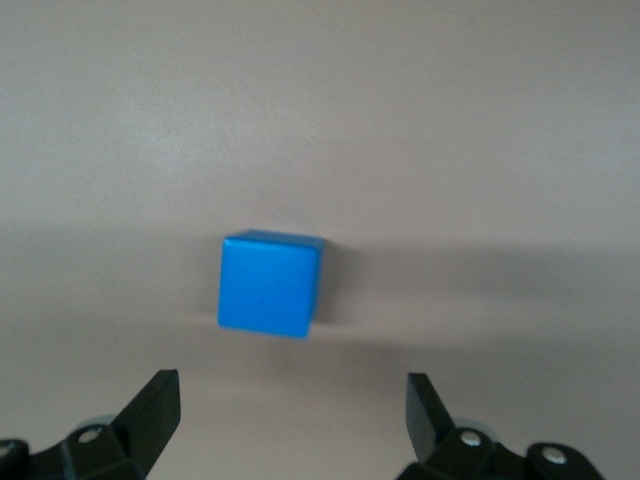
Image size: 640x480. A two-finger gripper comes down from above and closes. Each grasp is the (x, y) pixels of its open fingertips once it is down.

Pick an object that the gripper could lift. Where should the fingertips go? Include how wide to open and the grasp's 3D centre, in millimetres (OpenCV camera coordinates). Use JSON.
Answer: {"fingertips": [[217, 269], [337, 283]], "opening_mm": 73, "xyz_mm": [-28, 21, 235]}

